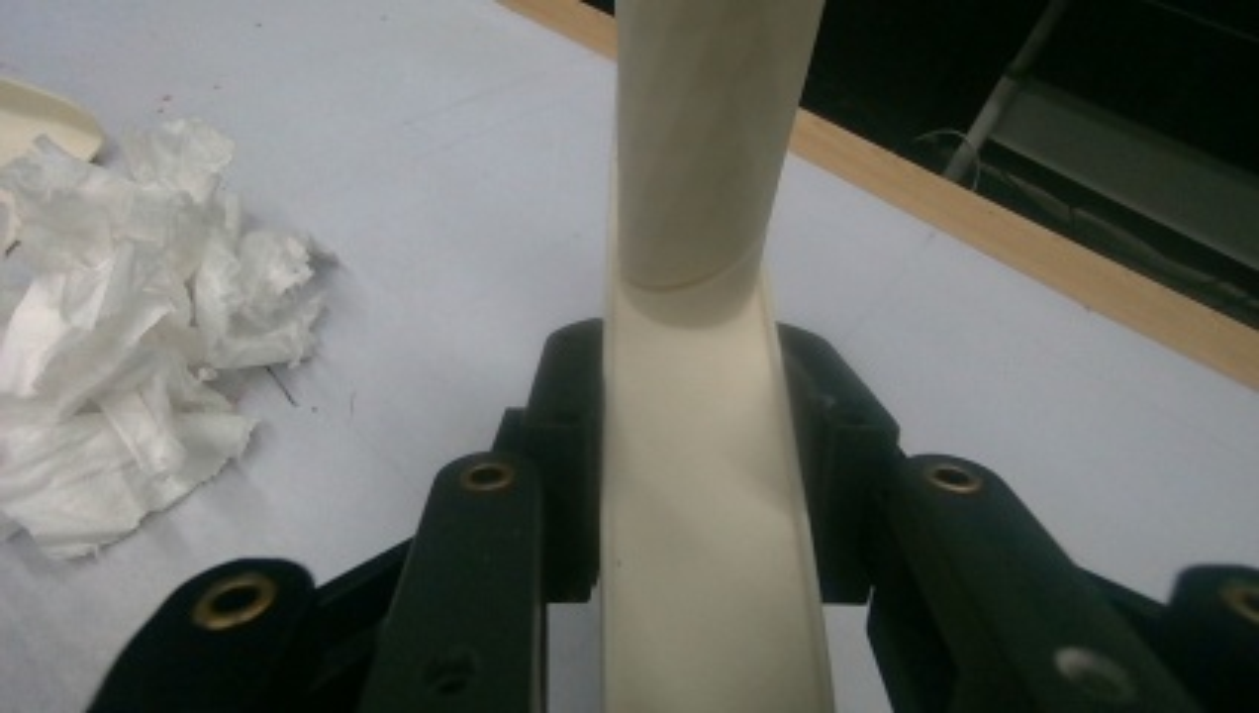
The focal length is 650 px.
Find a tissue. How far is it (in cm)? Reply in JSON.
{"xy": [155, 298], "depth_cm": 16.9}
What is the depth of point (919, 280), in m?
0.308
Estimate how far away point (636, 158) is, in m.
0.087
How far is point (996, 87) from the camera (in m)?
1.363
